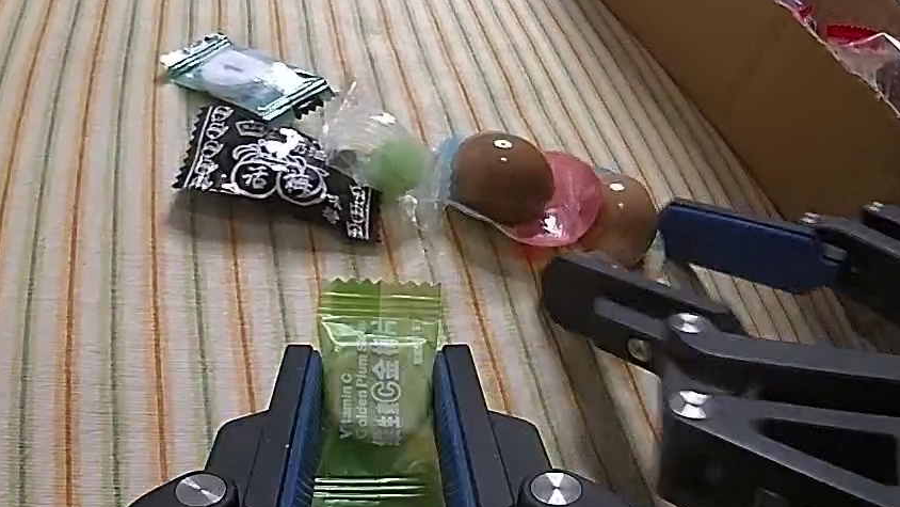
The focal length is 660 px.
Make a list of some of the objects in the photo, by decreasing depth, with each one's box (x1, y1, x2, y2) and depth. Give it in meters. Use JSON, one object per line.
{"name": "green wrapped candy", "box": [320, 83, 431, 197], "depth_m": 0.168}
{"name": "brown wrapped candy", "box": [451, 132, 556, 227], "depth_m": 0.160}
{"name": "black candy packet", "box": [174, 104, 379, 241], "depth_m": 0.155}

